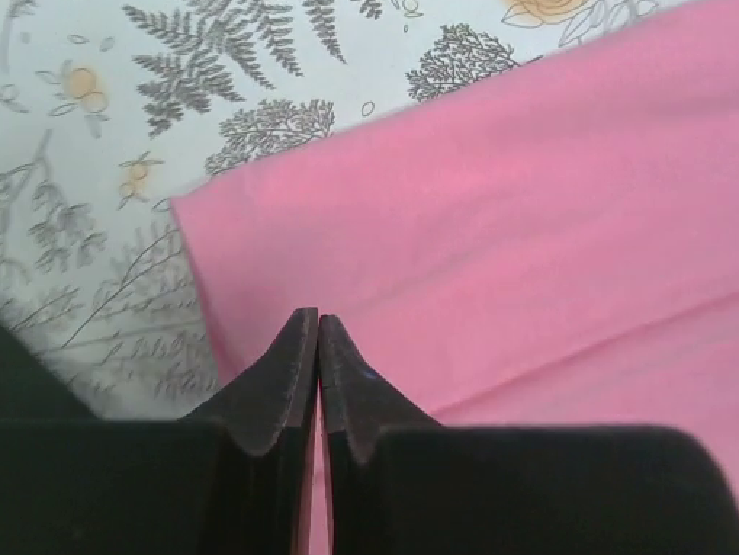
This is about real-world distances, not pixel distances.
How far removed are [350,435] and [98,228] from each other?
191 mm

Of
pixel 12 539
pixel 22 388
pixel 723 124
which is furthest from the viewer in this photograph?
pixel 723 124

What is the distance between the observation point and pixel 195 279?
227 millimetres

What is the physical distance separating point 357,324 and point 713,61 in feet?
0.577

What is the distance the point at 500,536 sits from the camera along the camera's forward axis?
0.031 metres

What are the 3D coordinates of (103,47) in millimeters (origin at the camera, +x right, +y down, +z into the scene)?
(-108, -94, 220)

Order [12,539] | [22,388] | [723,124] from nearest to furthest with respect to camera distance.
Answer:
[12,539]
[22,388]
[723,124]

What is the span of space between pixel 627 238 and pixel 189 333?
180mm

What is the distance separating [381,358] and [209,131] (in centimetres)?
11.4

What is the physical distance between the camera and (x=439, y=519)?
31mm

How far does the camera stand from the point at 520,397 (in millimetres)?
236

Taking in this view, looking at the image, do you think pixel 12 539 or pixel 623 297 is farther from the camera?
pixel 623 297

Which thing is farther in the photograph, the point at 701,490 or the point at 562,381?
the point at 562,381

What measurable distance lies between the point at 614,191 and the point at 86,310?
0.719ft

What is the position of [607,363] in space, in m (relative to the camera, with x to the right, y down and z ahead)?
(0.096, 0.035, 0.239)

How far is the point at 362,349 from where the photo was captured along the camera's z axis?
229mm

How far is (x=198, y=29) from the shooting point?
0.221 m

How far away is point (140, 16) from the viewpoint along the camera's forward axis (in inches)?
8.65

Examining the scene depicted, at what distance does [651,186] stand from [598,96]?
42mm

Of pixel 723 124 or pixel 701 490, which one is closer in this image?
pixel 701 490

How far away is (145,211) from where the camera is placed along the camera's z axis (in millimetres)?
224

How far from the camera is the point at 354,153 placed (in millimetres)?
227

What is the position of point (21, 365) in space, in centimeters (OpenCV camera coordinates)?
(-13.9, 3.5, 21.6)
